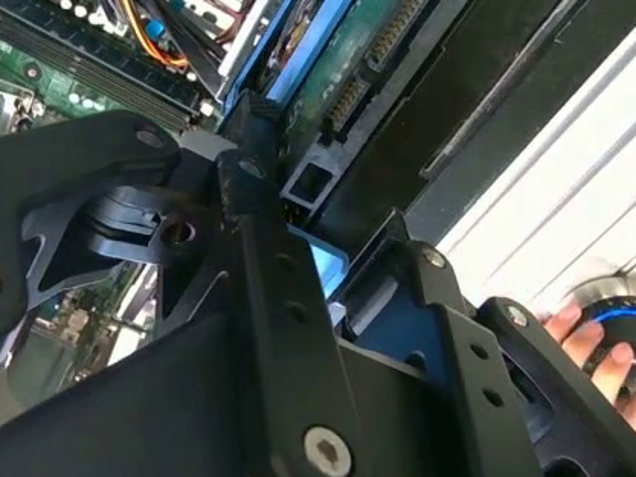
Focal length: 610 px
> Depth to the surface at (433, 351), please.
It's about 100mm away.
> Report the depth value at the surface at (430, 130).
Somewhere near 128mm.
> Looking at this photo, what's the depth of the surface at (424, 130)?
About 128mm from the camera.
> Which object lies further away from the lens, the surface at (610, 150) or the surface at (70, 156)?
The surface at (610, 150) lies farther out.
> From the surface at (430, 130), how far is the surface at (433, 351)?
Estimated: 50mm.
> Determine whether the surface at (581, 336) is located at a distance greater than 930mm from the camera. True or false?
false
> Under 1000mm from the camera, the surface at (572, 302)? True or false?
true
